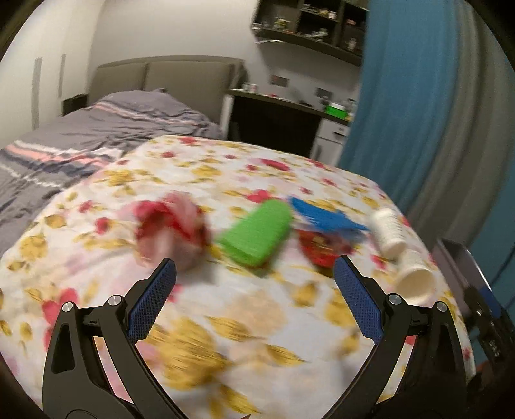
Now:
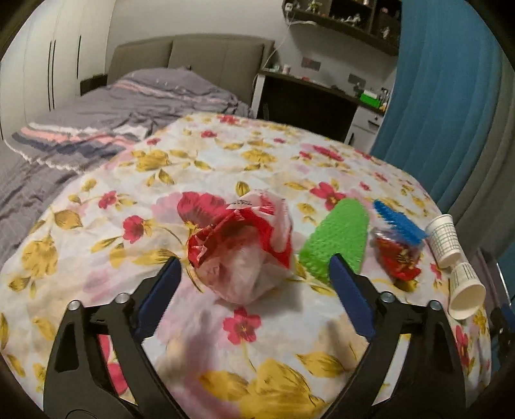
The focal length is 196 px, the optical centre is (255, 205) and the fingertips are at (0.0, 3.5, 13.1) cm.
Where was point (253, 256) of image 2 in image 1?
[168, 237]
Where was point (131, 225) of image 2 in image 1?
[100, 223]
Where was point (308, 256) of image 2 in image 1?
[226, 244]
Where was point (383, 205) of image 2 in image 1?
[302, 203]
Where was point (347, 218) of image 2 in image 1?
[265, 215]
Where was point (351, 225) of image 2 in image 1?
[267, 219]
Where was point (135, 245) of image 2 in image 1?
[102, 236]
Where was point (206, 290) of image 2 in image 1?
[146, 266]
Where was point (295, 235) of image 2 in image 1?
[219, 229]
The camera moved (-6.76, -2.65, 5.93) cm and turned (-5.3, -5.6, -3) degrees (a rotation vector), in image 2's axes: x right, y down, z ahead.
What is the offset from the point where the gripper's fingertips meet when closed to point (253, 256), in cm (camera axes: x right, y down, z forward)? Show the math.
In image 1: (168, 237)
Lens distortion: too large to triangulate
Depth by eye ≈ 12.4 cm
Right of the camera = (x - centre x) * depth / focal length = (253 - 255) * 12.4 / 196 = -0.1 cm
Down from the camera = (y - centre y) * depth / focal length = (256 - 205) * 12.4 / 196 = 3.2 cm
From the fingertips = (right, down, depth) - fingertips = (-0.1, 3.2, 12.4) - (0.0, 3.5, 13.1) = (-0.1, -0.3, -0.7) cm
Would the fingertips close on that exact spot? yes
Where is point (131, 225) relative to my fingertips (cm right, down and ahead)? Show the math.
In image 1: (100, 223)
Lens distortion: large, but it has little effect on this depth
Corrected for the turn = (100, 223) rotated by (5.3, 5.6, 3) degrees = (129, 197)
Disparity in y = 197 - 225 = -28 px
Pixels from centre = 197 - 205 = -8 px
Depth = (focal length * move down - pixels from centre * move ahead) / disparity = (196 * (-2.65) - (-8) * 5.93) / (-28) = (-519.4 - (-47.44)) / (-28) = -471.96 / (-28) = 16.9 cm
Right of the camera ≈ -12.6 cm
Down from the camera ≈ 2.0 cm
From the fingertips = (right, down, depth) - fingertips = (-12.6, 2.0, 16.9) - (0.0, 3.5, 13.1) = (-12.6, -1.5, 3.8) cm
Would the fingertips close on that exact spot? no
